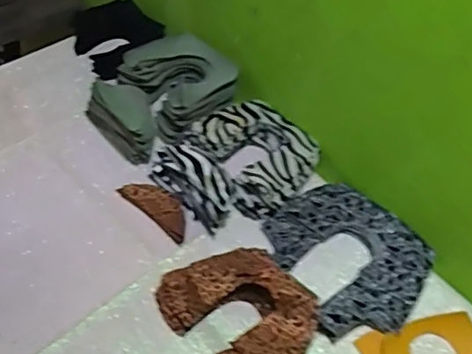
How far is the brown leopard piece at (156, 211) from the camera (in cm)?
76.6
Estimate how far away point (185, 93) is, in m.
0.851
